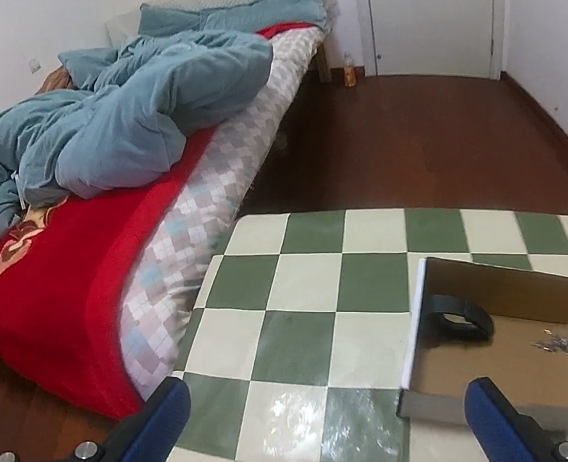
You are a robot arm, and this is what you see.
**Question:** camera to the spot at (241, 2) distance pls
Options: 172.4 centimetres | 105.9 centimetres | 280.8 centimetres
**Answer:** 172.4 centimetres

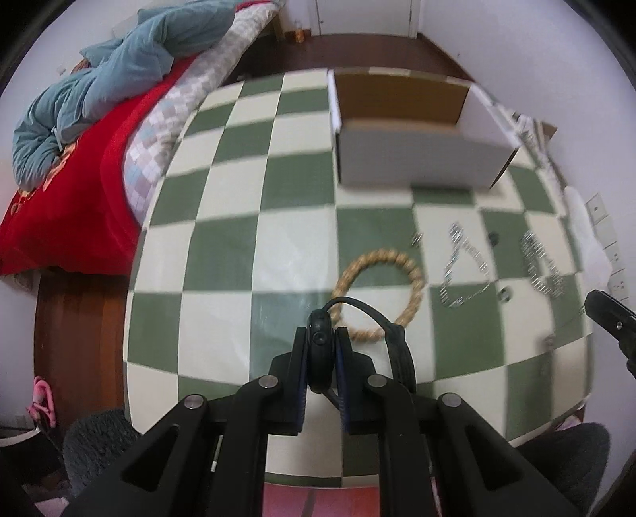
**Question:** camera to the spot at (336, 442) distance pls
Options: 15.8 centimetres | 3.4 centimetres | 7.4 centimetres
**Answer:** 15.8 centimetres

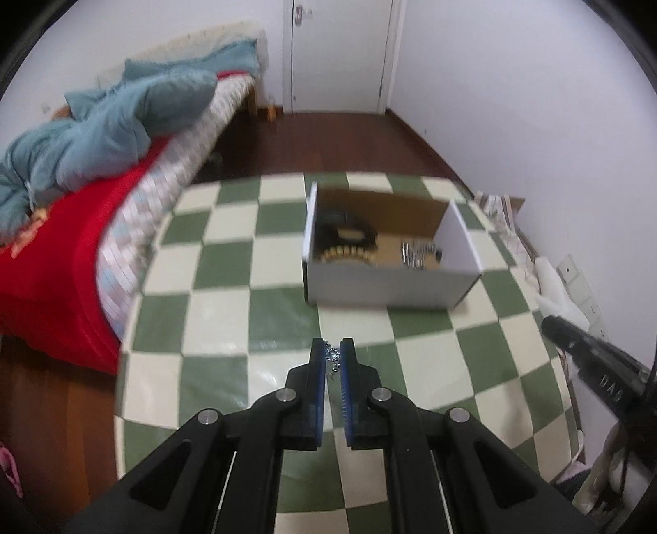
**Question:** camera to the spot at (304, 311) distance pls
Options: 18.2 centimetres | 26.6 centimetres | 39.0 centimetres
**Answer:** 26.6 centimetres

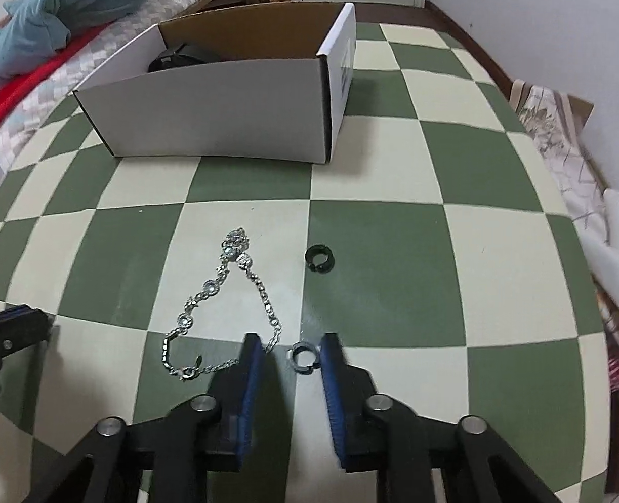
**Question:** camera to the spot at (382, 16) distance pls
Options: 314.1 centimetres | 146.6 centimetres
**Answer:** 146.6 centimetres

